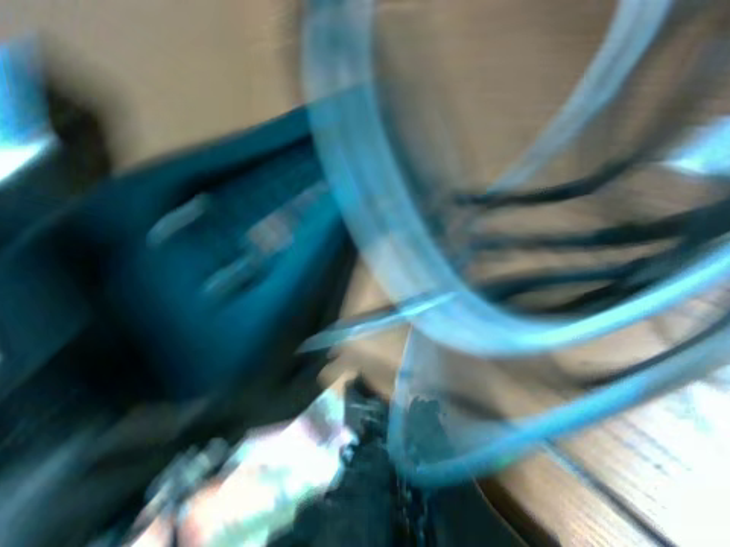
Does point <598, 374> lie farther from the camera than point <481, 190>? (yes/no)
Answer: no
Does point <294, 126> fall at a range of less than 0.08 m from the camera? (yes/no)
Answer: no
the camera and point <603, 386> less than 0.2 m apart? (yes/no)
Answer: no
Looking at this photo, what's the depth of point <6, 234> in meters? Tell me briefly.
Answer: About 0.104 m.
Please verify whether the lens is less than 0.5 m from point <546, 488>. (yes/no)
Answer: yes
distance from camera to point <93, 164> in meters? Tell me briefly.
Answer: Estimated at 0.150 m.
